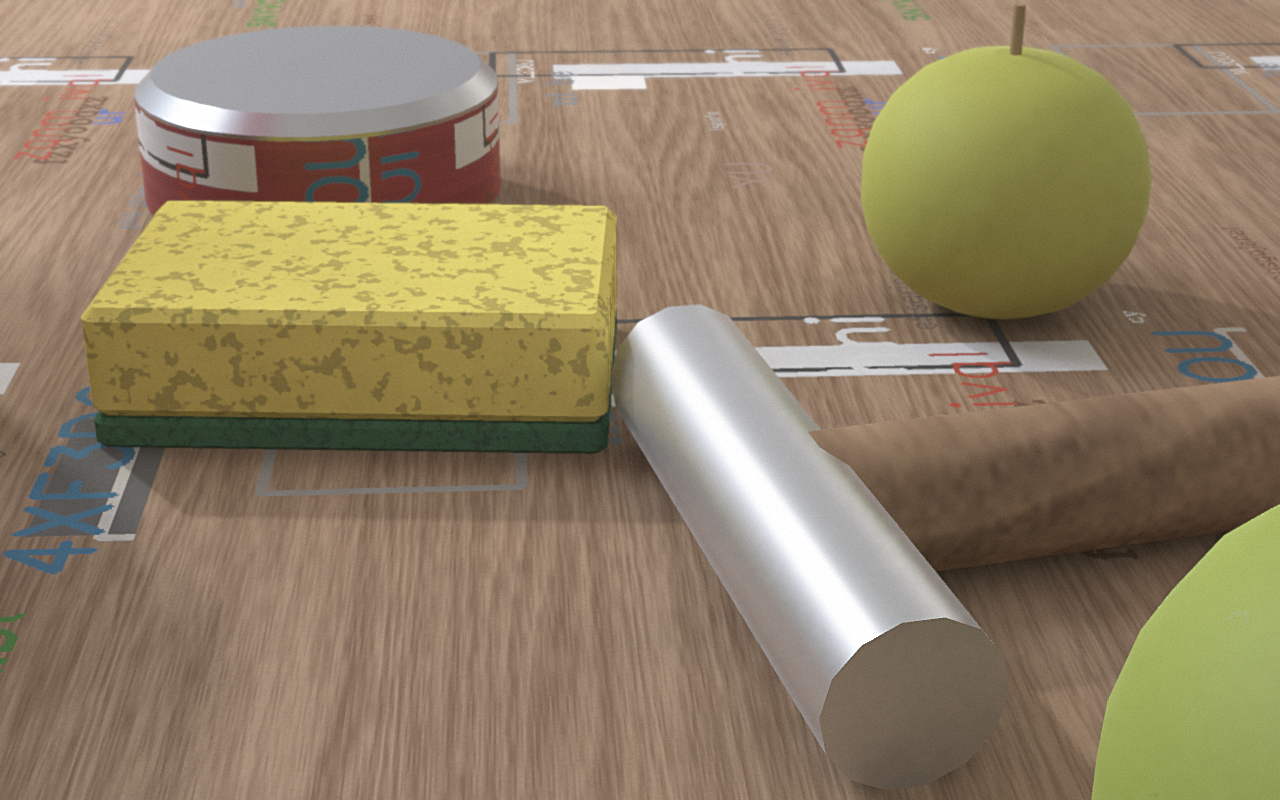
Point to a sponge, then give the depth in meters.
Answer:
(359, 328), 0.339 meters

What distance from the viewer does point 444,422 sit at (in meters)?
0.348

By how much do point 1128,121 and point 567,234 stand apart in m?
0.115

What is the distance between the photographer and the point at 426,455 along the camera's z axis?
13.75 inches

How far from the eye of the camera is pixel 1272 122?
53.9 centimetres

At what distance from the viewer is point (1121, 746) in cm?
19.0

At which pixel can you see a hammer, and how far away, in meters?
(949,492), 0.296 meters

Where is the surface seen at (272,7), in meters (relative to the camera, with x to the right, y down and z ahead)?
(-0.124, -0.133, 0.651)

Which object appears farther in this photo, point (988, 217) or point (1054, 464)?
point (988, 217)

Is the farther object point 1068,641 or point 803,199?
point 803,199

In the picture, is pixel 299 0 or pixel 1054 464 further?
pixel 299 0

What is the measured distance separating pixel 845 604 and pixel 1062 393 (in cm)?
13.4

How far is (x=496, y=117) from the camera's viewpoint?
1.498ft

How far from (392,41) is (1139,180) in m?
0.190

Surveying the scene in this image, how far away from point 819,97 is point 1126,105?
17.6 centimetres

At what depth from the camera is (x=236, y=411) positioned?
1.138 ft

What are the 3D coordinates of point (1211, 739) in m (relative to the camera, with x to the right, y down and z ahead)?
(0.052, 0.031, 0.176)

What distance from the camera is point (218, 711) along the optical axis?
0.904 ft

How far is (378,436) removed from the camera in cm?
34.8
